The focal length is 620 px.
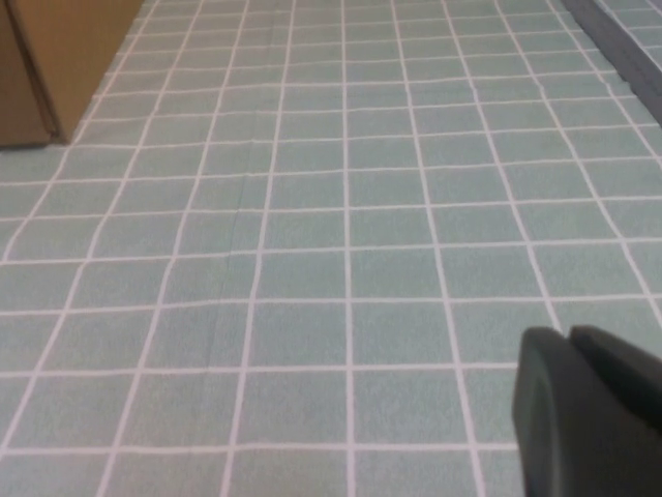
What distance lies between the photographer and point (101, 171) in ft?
1.370

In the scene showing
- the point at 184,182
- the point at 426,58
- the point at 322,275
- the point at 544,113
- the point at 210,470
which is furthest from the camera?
the point at 426,58

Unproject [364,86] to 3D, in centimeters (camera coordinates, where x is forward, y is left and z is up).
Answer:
(48.9, -3.4, 13.7)

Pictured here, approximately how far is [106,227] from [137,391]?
129mm

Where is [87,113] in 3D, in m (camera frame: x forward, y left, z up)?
(0.481, 0.179, 0.114)

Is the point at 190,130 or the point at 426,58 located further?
the point at 426,58

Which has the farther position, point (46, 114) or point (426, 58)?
point (426, 58)

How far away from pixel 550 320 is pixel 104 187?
279mm

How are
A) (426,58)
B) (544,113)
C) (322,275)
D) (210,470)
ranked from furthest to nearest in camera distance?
(426,58)
(544,113)
(322,275)
(210,470)

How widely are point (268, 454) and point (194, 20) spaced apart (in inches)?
19.25

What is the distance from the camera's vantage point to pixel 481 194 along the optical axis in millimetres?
378

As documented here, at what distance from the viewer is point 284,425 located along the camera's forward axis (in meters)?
0.261

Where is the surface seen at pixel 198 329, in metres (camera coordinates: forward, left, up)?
(0.304, 0.060, -0.033)

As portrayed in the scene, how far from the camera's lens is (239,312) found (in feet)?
1.022

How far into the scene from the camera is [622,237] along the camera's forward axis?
13.48 inches

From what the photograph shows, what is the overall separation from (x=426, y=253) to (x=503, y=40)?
11.48 inches

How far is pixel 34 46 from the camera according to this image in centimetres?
40.2

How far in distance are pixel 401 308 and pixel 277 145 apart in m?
0.174

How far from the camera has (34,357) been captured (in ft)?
0.974

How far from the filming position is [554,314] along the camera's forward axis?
0.302 metres

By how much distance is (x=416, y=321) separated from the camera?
30.2cm

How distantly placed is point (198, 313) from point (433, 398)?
0.404 feet

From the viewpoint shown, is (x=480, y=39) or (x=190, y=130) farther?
(x=480, y=39)
